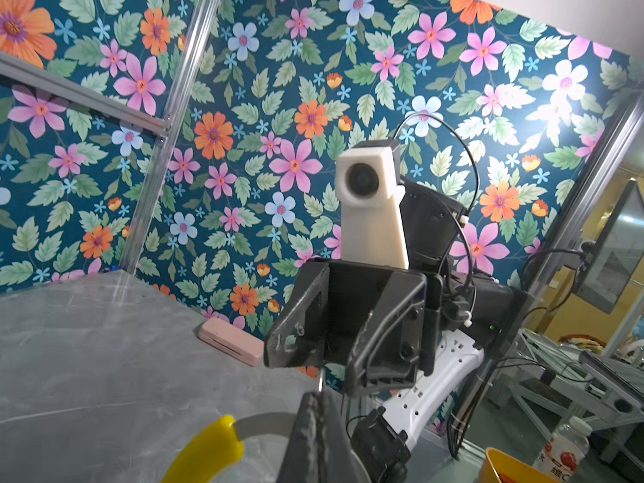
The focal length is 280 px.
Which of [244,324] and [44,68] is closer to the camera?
[44,68]

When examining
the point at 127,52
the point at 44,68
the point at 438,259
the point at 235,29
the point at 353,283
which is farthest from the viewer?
the point at 235,29

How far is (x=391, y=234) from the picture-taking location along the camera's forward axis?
0.646 ft

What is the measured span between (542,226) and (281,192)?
0.652m

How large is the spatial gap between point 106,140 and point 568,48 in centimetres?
105.8

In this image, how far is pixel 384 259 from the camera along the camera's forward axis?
206 millimetres

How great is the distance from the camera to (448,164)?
2.262ft

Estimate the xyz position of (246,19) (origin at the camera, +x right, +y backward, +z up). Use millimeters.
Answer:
(-197, -741, 540)

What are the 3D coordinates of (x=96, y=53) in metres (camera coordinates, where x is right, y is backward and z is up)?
(-0.447, -0.560, 0.348)

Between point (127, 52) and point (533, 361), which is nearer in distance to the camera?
point (127, 52)

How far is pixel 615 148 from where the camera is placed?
2.005 ft

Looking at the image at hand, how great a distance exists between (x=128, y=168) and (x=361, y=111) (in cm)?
62.0

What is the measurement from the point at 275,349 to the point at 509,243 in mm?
729

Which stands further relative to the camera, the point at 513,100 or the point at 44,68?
the point at 513,100

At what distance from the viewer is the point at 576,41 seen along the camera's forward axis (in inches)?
24.56

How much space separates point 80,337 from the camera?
20.92 inches

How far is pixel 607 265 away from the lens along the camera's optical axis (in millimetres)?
565

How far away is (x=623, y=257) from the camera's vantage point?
59.9 cm

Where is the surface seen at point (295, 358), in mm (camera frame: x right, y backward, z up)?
(-16, -162, -64)

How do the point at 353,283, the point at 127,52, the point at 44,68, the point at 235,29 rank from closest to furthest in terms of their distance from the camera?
1. the point at 353,283
2. the point at 44,68
3. the point at 127,52
4. the point at 235,29

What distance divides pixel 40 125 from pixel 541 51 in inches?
40.93

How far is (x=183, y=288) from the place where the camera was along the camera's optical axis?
849 mm

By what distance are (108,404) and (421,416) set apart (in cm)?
49.5
